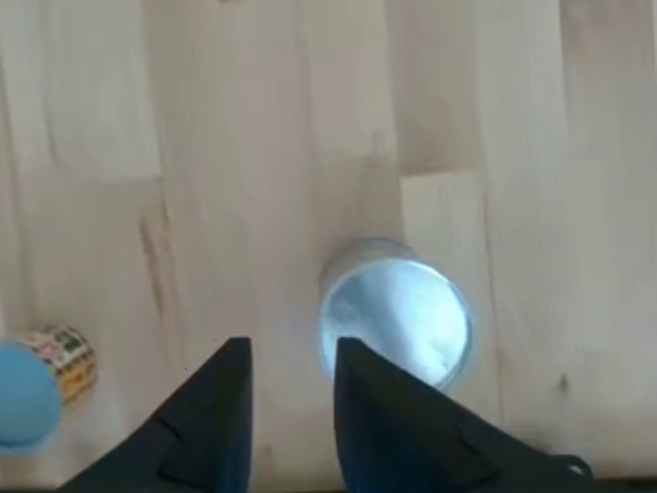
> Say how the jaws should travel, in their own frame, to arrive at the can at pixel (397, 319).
Right: 0.057 m, then down: 0.061 m, then forward: 0.138 m
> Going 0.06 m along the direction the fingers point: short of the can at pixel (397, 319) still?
Yes
